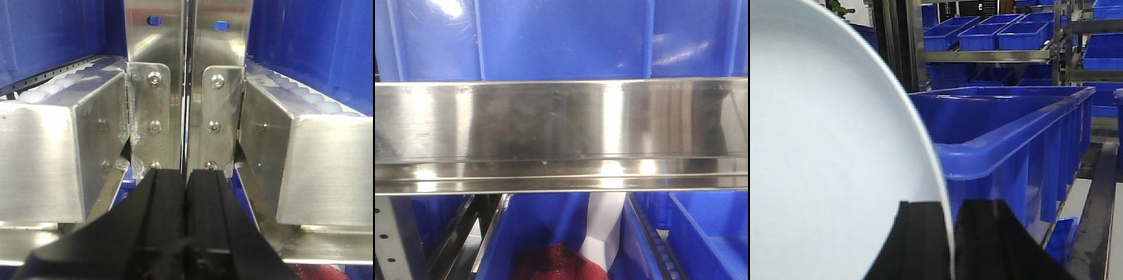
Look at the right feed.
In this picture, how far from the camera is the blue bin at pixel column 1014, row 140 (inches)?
10.5 in
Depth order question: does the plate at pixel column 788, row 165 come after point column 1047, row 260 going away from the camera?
yes
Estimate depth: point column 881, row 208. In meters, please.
0.161 m
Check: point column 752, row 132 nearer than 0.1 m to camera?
no
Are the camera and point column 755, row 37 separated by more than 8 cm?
yes
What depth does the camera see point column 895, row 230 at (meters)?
0.106 m
